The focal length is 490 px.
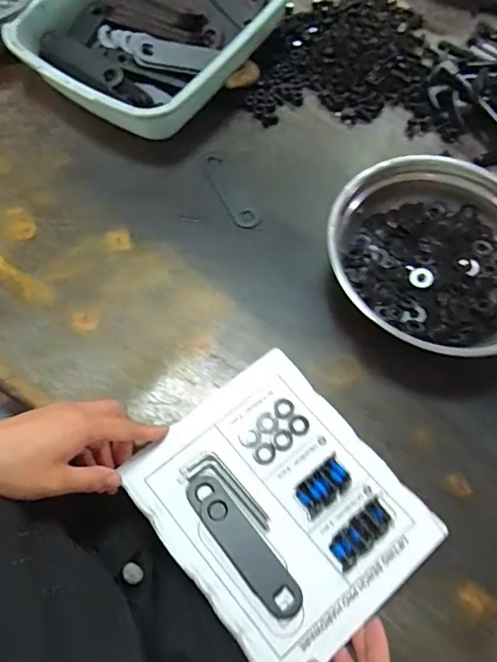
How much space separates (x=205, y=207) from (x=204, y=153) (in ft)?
0.257

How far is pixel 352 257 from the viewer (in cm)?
50.1

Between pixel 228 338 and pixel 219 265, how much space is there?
8.9 cm

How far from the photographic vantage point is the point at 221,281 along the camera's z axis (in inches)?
20.53

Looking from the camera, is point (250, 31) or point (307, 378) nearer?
point (307, 378)

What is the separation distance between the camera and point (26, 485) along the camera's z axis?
0.335 meters

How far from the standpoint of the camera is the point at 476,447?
0.435 m

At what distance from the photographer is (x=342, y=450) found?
42.8cm

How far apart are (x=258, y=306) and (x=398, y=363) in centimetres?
15.3

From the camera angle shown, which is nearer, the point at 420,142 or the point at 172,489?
the point at 172,489

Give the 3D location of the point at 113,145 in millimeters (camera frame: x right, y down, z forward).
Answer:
(-157, -215, 599)

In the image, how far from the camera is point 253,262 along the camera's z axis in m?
0.530

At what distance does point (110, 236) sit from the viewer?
53.6 cm

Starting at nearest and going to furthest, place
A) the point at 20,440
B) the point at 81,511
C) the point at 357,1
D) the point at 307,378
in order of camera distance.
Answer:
the point at 20,440, the point at 81,511, the point at 307,378, the point at 357,1

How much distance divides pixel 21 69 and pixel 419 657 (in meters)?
0.753

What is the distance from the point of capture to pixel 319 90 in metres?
0.646

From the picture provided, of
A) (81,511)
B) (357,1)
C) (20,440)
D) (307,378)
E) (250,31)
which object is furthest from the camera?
(357,1)

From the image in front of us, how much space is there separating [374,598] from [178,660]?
7.04 inches

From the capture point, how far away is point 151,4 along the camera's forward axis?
631 millimetres

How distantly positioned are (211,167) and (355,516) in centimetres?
41.5

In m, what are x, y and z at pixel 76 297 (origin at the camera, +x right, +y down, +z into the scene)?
(-0.173, -0.032, 0.503)

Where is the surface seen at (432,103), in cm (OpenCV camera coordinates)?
(23.3, -28.6, 62.8)

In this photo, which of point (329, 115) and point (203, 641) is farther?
point (329, 115)
